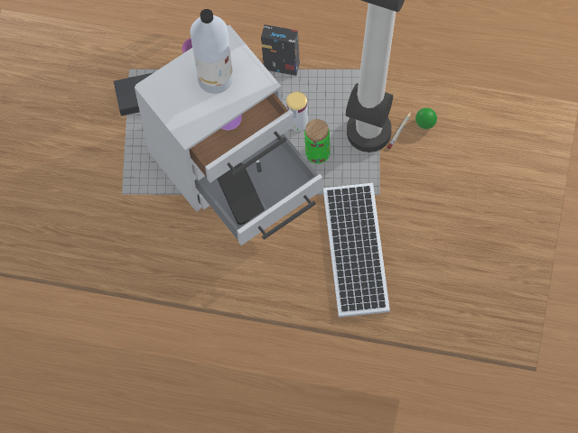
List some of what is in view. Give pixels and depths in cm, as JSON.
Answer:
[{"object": "bottle", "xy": [211, 52], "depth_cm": 467.2}, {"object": "ball", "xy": [426, 118], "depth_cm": 516.2}]

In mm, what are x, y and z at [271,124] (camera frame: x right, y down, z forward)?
(-43, -226, 4835)

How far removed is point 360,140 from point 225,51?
600mm

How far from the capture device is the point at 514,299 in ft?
16.420

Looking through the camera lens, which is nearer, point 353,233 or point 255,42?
point 353,233

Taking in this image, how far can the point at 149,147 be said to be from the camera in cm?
516.2

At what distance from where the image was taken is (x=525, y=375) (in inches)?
226.65

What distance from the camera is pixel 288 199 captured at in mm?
4945

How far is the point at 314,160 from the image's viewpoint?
515.3 cm

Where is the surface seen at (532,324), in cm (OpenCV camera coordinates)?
(61.1, 27.1, 497.5)

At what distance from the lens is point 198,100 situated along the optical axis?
4854 mm

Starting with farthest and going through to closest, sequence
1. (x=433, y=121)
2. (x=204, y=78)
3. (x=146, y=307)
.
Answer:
(x=146, y=307)
(x=433, y=121)
(x=204, y=78)

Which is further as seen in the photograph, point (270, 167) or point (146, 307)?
point (146, 307)

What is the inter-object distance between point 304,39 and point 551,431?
4.846ft

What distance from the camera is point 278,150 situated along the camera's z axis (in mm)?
5084

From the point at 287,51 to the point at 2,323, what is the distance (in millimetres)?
1330

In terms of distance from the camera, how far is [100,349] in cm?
583.3

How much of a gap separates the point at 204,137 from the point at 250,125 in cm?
15.3
